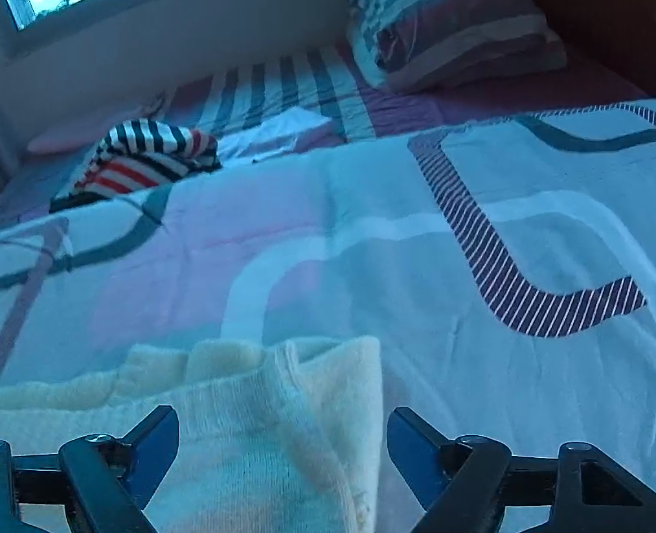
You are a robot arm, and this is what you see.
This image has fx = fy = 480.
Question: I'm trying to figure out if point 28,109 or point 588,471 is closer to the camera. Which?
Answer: Point 588,471

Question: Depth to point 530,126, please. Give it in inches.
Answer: 14.9 inches

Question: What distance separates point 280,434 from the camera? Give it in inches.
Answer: 7.2 inches

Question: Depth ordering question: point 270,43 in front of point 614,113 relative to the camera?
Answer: No

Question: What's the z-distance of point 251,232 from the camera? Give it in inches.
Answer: 13.0 inches

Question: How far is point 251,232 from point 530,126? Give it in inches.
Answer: 9.9 inches

